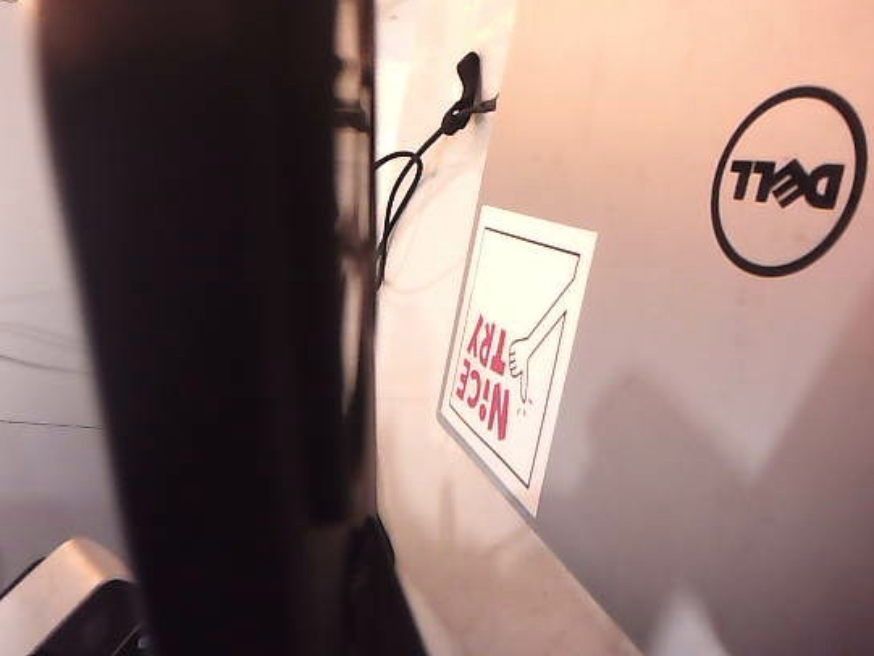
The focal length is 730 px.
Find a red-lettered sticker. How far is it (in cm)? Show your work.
Pixel: (516, 356)
Edge pixels: (484, 467), (539, 219)
Size in pixels = √((539 − 484)² + (467 − 219)²) = 254 px
Actual size ≈ 9.2 cm
Depth = focal length × actual size ÷ size in pixels = 730 × 9.2 ÷ 254 = 26.4 cm
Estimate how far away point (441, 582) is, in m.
0.337
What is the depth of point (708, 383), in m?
0.166
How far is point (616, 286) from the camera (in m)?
0.206
